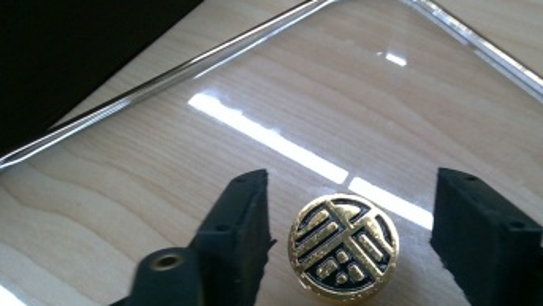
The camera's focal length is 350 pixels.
- Before I do anything, I need to know how wide the round gold knob @ <344, 246> is.
(a) 5.7 cm
(b) 3.6 cm
(c) 8.9 cm
(d) 2.3 cm
- b
- I want to know how far the round gold knob @ <344, 246> is from the camera.
(a) 8.0 cm
(b) 11.4 cm
- b
